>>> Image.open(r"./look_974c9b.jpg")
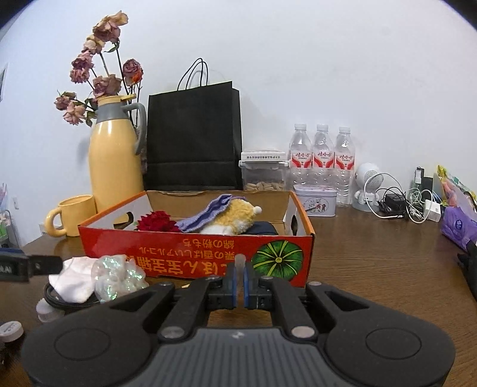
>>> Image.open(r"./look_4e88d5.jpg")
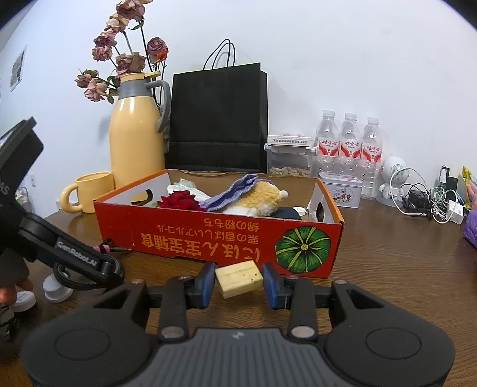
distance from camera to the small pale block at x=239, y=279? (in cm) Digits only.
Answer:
13.9
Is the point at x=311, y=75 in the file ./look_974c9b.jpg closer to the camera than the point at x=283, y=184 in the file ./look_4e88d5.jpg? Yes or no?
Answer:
no
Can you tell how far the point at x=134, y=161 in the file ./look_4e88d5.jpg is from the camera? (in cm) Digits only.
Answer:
44.7
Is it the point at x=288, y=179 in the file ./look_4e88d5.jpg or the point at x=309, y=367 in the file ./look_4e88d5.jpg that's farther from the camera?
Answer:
point at x=288, y=179 in the file ./look_4e88d5.jpg
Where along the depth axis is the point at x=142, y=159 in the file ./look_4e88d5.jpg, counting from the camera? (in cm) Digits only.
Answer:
45.7
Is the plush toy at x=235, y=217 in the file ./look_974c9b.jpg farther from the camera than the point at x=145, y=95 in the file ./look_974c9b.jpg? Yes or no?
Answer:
no
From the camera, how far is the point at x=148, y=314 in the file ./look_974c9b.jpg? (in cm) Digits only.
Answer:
6.3
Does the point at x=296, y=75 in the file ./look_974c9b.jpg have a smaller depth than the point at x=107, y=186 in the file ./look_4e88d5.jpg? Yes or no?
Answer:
no
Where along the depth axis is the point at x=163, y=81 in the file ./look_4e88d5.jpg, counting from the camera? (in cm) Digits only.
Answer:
41.1
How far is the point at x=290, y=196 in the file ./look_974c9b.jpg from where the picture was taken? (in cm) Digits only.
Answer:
44.1
